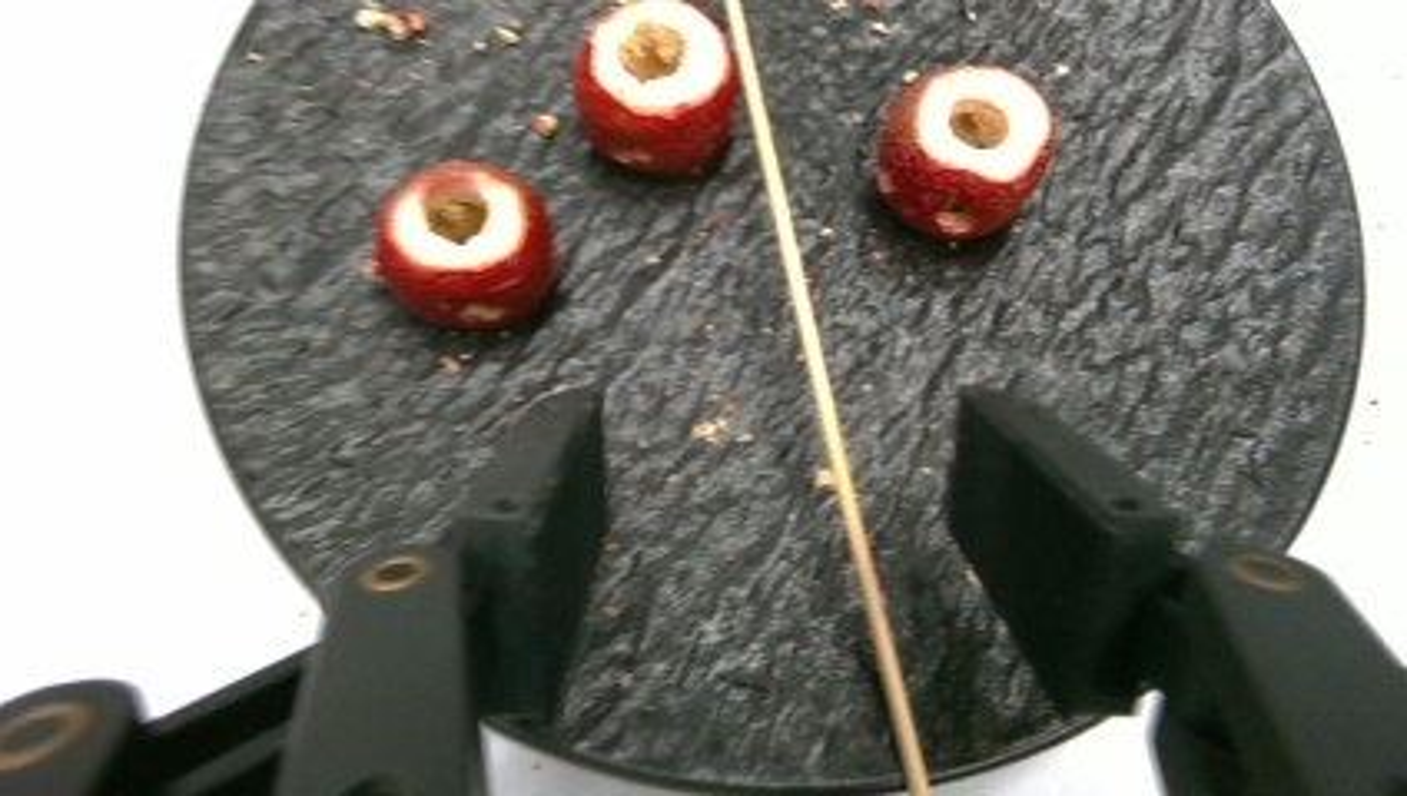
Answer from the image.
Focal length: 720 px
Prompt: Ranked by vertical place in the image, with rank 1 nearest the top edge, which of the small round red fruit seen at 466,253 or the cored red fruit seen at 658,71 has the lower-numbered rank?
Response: The cored red fruit.

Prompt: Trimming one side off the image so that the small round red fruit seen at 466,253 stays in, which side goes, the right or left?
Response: Right.

